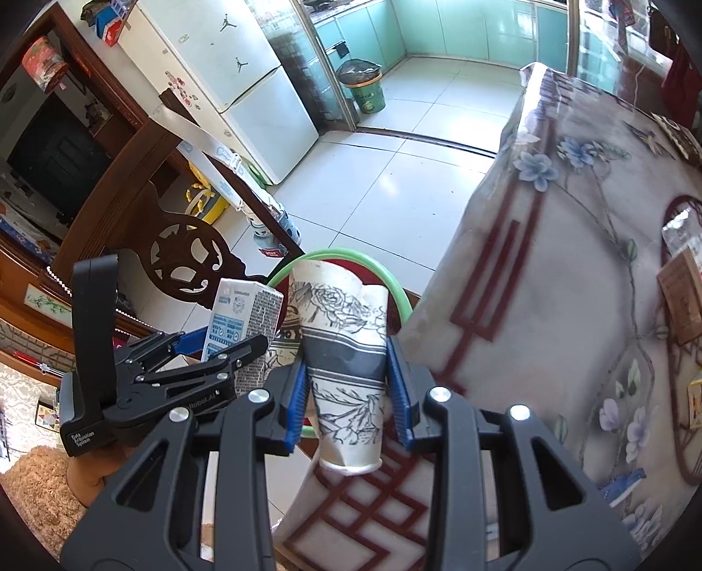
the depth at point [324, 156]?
Point [324, 156] sits about 1.54 m away.

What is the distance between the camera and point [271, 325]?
Maybe 0.22 m.

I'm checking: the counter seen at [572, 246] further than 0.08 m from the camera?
Yep.

